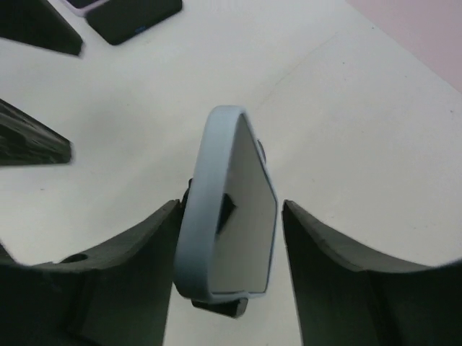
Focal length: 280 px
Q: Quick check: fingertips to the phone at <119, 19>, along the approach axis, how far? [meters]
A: about 0.390 meters
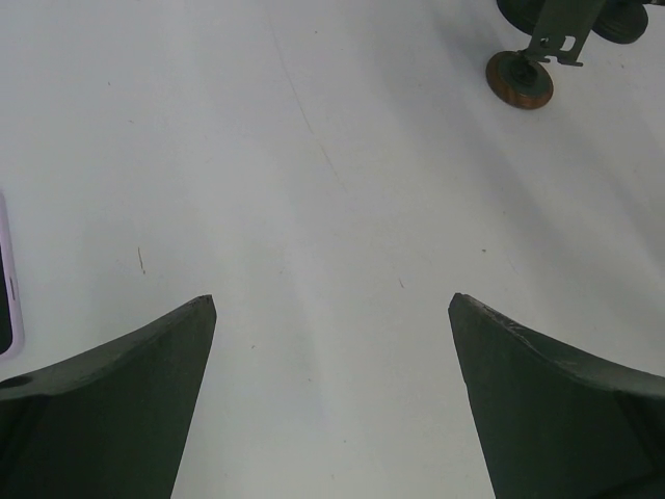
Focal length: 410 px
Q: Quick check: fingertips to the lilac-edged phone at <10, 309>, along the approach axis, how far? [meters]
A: about 0.083 meters
